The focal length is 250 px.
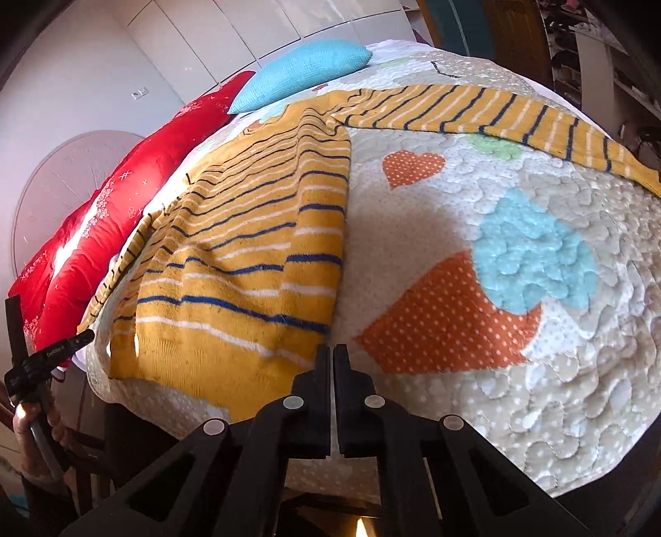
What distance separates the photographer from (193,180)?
469 mm

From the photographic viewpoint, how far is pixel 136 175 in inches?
21.28

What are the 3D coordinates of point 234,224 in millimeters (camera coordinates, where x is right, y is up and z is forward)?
(-94, 62, 246)

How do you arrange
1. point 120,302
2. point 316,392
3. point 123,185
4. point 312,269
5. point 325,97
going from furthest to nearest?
point 123,185
point 325,97
point 120,302
point 312,269
point 316,392

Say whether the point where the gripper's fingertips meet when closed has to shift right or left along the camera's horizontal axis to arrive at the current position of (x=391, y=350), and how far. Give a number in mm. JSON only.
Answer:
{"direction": "right", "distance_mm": 33}

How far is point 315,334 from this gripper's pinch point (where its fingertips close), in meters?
0.017

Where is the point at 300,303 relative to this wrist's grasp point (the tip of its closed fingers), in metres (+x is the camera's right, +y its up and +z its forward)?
(-0.016, 0.025, 0.019)

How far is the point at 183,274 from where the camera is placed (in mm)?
203

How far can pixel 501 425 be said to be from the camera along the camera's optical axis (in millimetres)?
85

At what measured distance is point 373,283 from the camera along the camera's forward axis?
149 mm

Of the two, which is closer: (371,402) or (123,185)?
(371,402)

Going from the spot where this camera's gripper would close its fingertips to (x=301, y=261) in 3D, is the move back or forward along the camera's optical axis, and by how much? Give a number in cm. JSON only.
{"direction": "forward", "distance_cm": 3.1}

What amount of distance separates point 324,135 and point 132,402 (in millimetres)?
373

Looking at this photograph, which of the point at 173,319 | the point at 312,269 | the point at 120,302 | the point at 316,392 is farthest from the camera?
the point at 120,302

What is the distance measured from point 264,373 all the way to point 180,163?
2.722 feet

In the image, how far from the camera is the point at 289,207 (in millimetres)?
216

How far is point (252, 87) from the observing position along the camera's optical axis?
1.761 feet

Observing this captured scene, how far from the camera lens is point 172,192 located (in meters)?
0.525

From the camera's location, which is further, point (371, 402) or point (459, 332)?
point (459, 332)

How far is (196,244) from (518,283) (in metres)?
0.303

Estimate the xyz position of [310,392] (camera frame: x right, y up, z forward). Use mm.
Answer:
(-5, -37, 83)

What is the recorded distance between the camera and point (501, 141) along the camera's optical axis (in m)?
0.160

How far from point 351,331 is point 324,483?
0.306ft

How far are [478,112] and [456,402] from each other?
0.901 feet

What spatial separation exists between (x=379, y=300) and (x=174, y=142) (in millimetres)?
870

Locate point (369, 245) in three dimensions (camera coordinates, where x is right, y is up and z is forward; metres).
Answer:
(0.029, 0.025, 0.164)

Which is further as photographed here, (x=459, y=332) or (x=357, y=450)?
(x=459, y=332)
